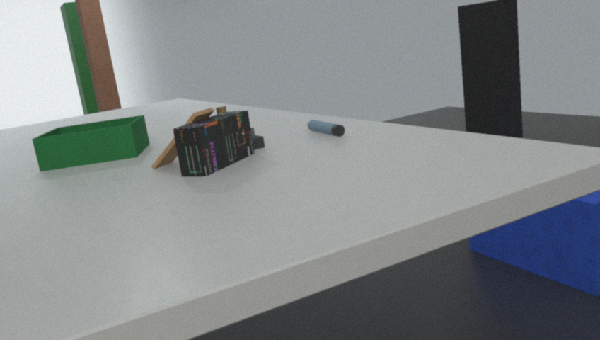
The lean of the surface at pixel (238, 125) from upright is 0 degrees.
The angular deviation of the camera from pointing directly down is 77 degrees.
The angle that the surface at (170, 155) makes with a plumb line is 51 degrees.
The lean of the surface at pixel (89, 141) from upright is 0 degrees.
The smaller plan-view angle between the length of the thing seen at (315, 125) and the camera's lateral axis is 66 degrees.
